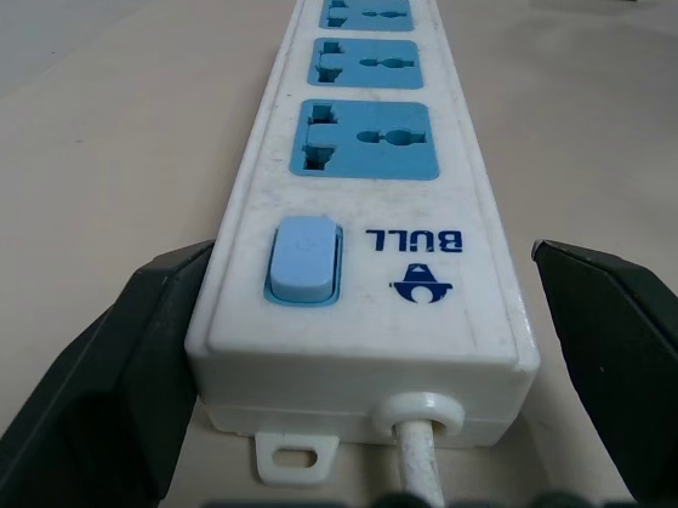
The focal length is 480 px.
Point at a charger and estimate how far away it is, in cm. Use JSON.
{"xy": [360, 317], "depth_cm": 7.5}
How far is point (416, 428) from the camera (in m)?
0.08
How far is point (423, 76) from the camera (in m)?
0.13
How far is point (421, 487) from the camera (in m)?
0.07
